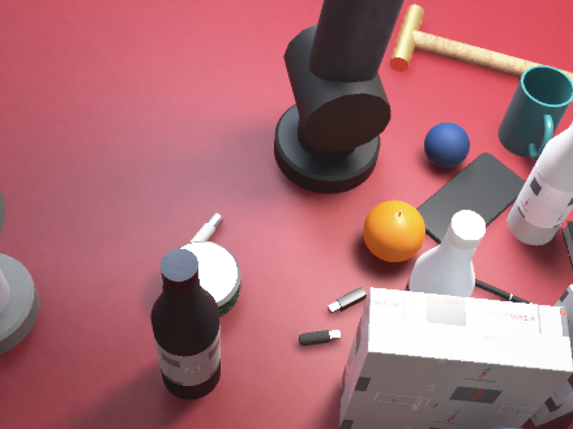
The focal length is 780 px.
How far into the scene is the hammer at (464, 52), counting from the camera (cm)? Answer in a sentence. I'd say 106.5 cm.
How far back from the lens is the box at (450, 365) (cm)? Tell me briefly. Roughly 63.4 cm.
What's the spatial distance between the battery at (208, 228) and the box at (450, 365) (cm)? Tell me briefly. Looks like 36.3 cm.
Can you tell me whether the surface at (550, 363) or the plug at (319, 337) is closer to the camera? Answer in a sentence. The surface at (550, 363) sits closer.
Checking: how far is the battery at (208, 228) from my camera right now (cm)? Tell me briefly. About 90.0 cm from the camera.
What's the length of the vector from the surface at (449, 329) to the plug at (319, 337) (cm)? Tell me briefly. Around 22.5 cm, point to point.
